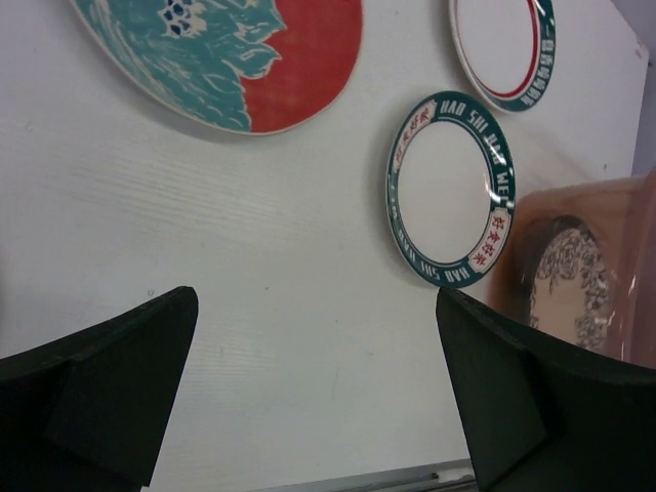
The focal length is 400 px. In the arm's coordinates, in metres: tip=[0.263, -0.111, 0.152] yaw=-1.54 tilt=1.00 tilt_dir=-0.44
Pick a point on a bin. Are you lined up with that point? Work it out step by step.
Bin: pixel (615, 220)
Spot straight below the gripper: (192, 269)
Error right in the picture ≈ 0.368 m
Error up in the picture ≈ 0.037 m
Picture right, in the arm's axes = (cos(yaw), sin(yaw)) = (cos(-1.54), sin(-1.54)) = (0.031, -1.000)
Picture up, in the arm's axes = (-sin(yaw), cos(yaw)) = (1.000, 0.031)
Move = error right × picture right + error up × picture up = 0.368 × (0.031, -1.000) + 0.037 × (1.000, 0.031) = (0.048, -0.367) m
New position = tip + move = (0.263, -0.111) + (0.048, -0.367) = (0.311, -0.478) m
Distance to move = √(0.048² + (-0.367)²) = 0.370 m
Lined up (within 0.02 m)? 0.370 ≥ 0.02, so no
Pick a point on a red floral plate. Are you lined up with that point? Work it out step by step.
Red floral plate: pixel (236, 51)
Spot straight below the gripper: (192, 269)
Error right in the picture ≈ 0.030 m
Error up in the picture ≈ 0.153 m
Picture right, in the arm's axes = (cos(yaw), sin(yaw)) = (cos(-1.54), sin(-1.54)) = (0.031, -1.000)
Picture up, in the arm's axes = (-sin(yaw), cos(yaw)) = (1.000, 0.031)
Move = error right × picture right + error up × picture up = 0.030 × (0.031, -1.000) + 0.153 × (1.000, 0.031) = (0.154, -0.025) m
New position = tip + move = (0.263, -0.111) + (0.154, -0.025) = (0.417, -0.136) m
Distance to move = √(0.154² + (-0.025)²) = 0.156 m
Lined up (within 0.02 m)? 0.156 ≥ 0.02, so no
